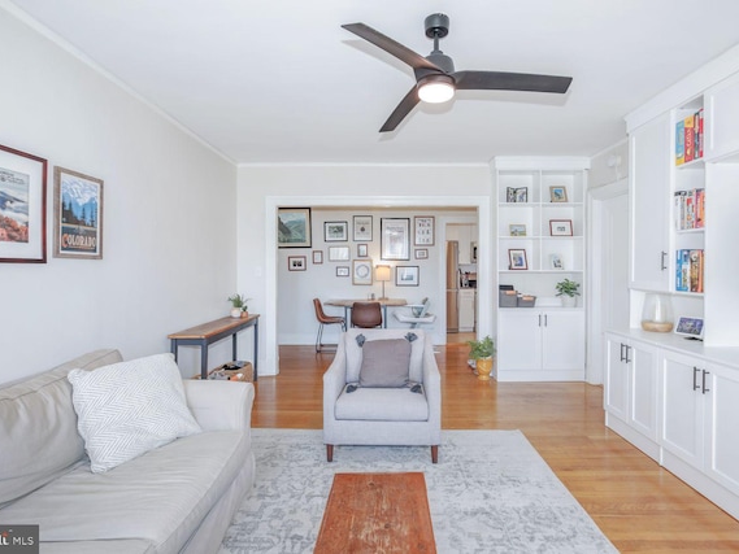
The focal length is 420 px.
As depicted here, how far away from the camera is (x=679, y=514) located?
2231 mm

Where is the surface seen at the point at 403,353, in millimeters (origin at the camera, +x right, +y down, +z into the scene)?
(247, 564, 3087)

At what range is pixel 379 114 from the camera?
336 centimetres

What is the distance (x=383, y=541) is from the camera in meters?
1.37

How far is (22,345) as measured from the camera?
2.00 metres

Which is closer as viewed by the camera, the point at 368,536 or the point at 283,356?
the point at 368,536

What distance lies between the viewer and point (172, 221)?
349 centimetres

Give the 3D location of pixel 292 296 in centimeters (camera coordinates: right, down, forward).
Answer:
(-134, 34, 731)

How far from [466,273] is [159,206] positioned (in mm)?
6707

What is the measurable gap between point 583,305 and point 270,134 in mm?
3819

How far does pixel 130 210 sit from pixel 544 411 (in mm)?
3762

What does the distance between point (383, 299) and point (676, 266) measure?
15.0 ft

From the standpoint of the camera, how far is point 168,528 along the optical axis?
54.4 inches

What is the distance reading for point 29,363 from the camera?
2.03 metres

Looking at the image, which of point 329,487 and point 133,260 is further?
point 133,260

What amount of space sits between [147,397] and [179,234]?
2.00 metres

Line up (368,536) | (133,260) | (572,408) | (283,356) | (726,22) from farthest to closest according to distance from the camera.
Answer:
(283,356), (572,408), (133,260), (726,22), (368,536)

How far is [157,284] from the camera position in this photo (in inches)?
128

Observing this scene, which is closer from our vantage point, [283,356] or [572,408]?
[572,408]

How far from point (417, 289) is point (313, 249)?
6.34ft

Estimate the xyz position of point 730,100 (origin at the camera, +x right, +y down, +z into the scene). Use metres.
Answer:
(2.05, -1.00, 2.40)

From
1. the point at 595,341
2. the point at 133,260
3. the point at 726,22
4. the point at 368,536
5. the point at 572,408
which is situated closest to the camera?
the point at 368,536

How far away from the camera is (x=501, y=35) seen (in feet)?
7.36
